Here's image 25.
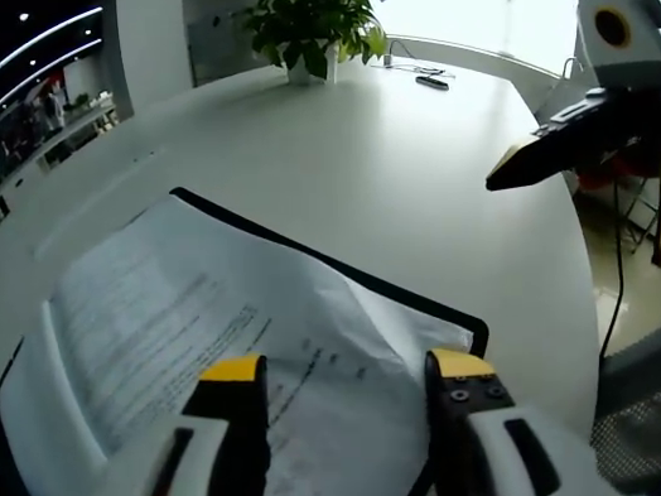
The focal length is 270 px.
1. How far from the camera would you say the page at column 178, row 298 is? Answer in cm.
14.9
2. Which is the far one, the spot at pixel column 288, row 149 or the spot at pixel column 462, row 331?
spot at pixel column 288, row 149
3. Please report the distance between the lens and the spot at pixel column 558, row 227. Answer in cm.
19.0
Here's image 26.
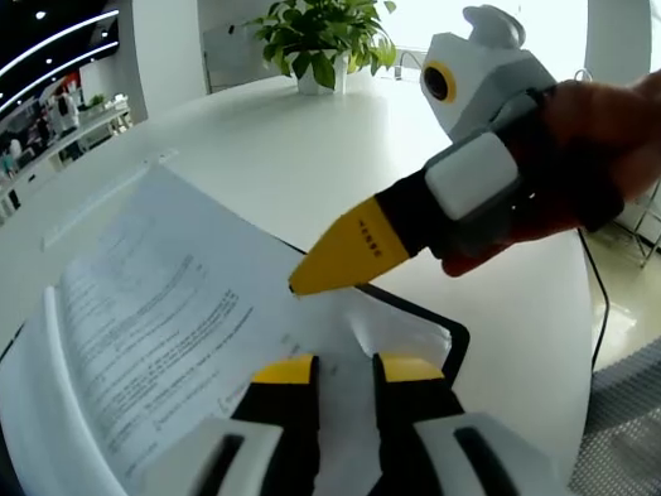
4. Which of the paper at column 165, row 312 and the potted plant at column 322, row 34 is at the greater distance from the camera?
potted plant
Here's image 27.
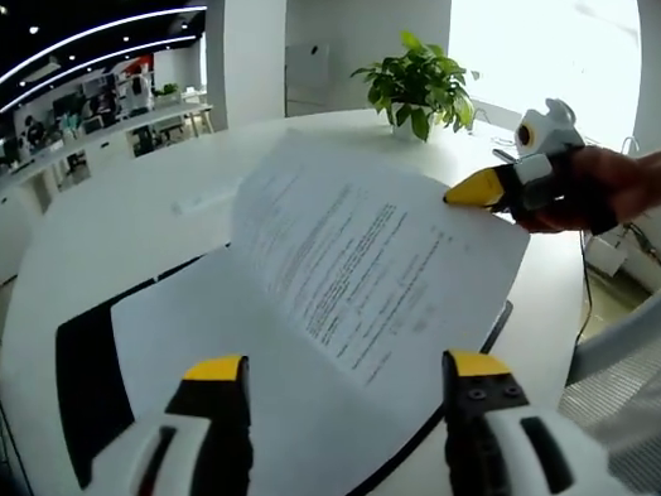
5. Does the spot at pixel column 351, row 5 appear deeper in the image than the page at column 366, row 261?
yes
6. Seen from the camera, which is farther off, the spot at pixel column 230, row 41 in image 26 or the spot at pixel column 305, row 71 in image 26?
spot at pixel column 230, row 41 in image 26
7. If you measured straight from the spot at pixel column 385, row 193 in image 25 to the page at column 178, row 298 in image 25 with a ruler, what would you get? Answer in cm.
18.7
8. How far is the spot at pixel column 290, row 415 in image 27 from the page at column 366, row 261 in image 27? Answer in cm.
13.9
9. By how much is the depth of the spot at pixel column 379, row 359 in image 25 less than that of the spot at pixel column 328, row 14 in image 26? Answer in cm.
32.7
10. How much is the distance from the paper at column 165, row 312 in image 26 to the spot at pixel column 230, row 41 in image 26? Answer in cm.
334.3
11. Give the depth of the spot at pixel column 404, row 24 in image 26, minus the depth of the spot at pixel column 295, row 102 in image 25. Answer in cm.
106.5
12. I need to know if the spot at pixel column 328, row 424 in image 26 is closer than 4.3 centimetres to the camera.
no
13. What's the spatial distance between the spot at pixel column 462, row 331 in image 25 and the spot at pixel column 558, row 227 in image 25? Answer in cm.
17.5
